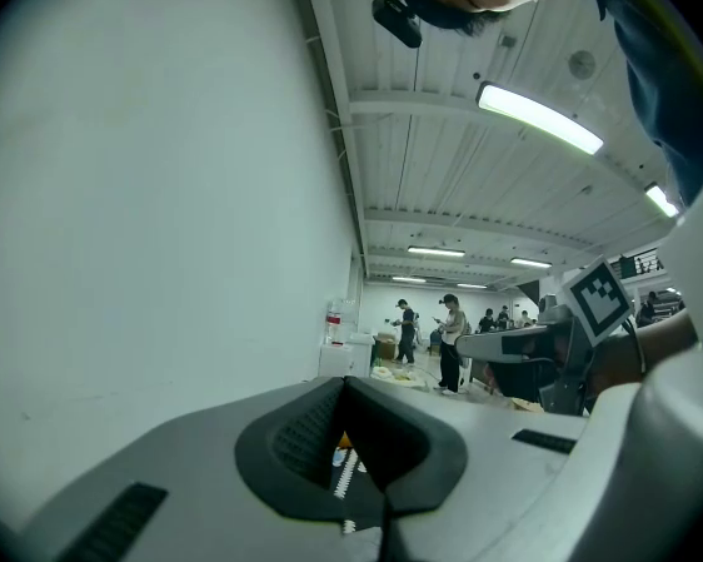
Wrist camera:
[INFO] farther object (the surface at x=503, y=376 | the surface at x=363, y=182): The surface at x=363, y=182.
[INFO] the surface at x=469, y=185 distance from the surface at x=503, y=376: 10.3 feet.
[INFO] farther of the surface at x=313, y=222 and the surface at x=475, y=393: The surface at x=475, y=393.
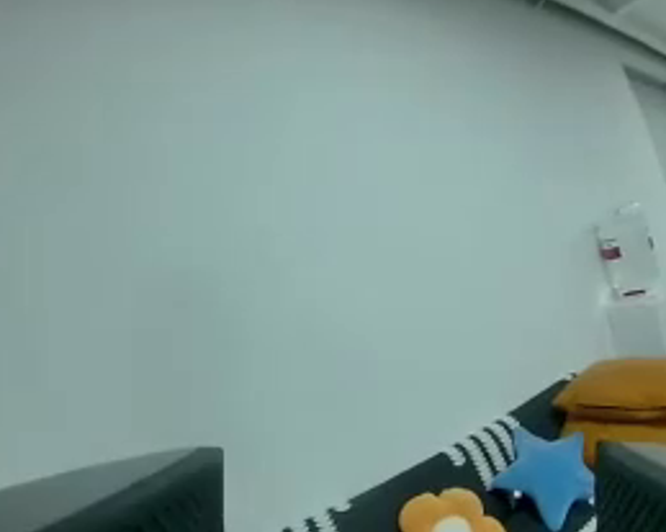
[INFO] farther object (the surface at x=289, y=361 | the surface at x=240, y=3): The surface at x=240, y=3.
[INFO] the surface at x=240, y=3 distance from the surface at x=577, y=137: 5.9 feet.
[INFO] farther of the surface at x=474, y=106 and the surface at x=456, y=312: The surface at x=474, y=106.
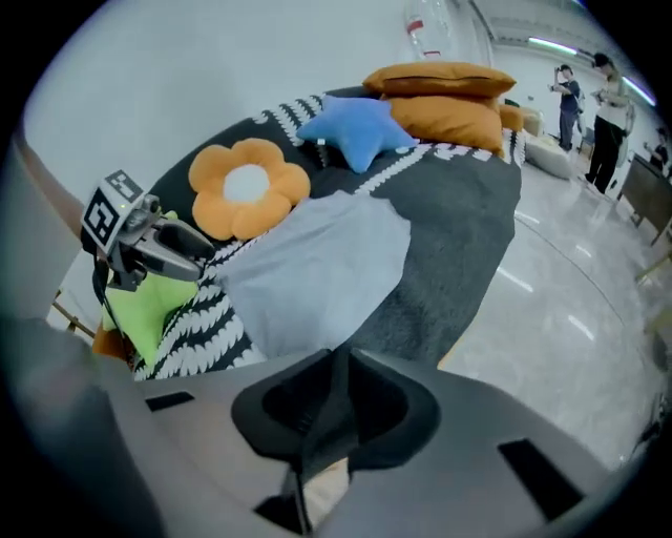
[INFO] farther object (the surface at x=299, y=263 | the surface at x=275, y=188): The surface at x=275, y=188.
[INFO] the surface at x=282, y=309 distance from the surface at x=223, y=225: 1.0 feet.
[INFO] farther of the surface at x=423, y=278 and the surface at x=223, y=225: The surface at x=223, y=225.
